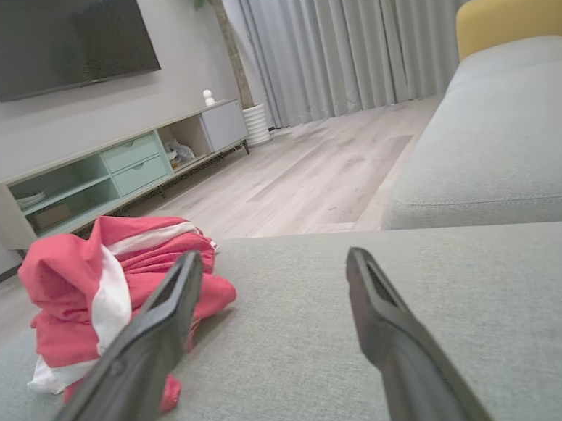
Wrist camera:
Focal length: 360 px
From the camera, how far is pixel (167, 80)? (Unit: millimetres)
2930 millimetres, roughly.
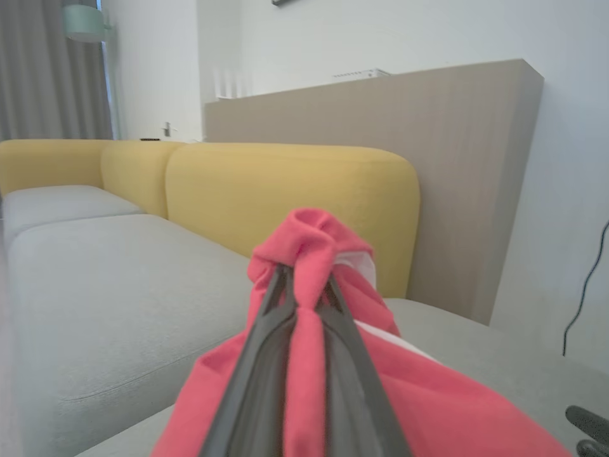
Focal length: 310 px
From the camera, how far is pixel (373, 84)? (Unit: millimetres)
966 millimetres, roughly.
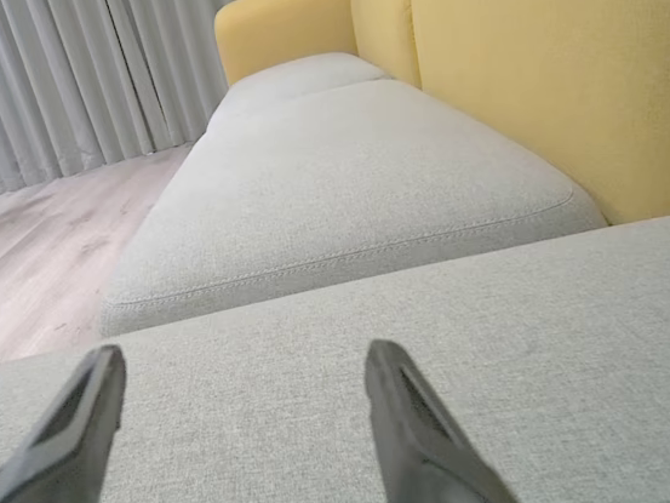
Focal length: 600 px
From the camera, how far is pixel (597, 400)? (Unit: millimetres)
281 millimetres, roughly.
